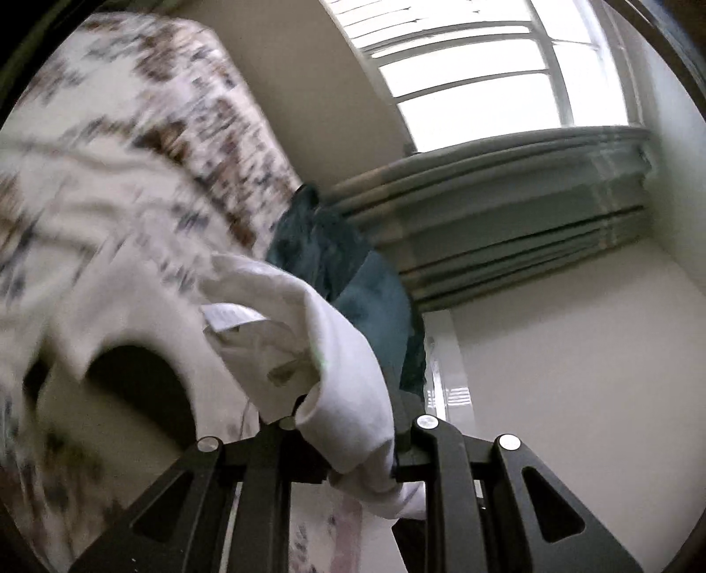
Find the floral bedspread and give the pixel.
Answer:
[110,185]

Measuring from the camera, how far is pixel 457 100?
117.5cm

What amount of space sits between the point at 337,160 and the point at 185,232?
104.8 centimetres

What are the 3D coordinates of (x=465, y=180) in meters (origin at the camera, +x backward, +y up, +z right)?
(-1.243, 0.614, 0.572)

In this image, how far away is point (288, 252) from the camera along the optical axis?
0.823m

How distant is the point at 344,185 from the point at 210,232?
2.924 ft

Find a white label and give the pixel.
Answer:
(230, 315)

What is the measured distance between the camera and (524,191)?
47.84 inches

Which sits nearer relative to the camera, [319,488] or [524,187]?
[319,488]

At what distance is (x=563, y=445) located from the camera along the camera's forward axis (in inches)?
31.67

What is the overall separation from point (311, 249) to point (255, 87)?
1053 millimetres

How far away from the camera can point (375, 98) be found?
1104mm

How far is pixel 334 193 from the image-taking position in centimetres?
135.2

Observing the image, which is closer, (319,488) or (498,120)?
(319,488)

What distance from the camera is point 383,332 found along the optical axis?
31.48 inches

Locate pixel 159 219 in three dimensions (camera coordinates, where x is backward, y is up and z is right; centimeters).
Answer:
(-44.5, 16.4, -41.7)

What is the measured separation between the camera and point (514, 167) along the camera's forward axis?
1.132m

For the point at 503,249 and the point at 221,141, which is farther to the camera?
the point at 503,249

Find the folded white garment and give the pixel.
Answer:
(336,353)

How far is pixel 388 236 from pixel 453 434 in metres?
1.463

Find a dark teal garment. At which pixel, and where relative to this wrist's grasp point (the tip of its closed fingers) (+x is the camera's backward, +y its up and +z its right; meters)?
[344,273], offset (-0.766, 0.111, -0.037)
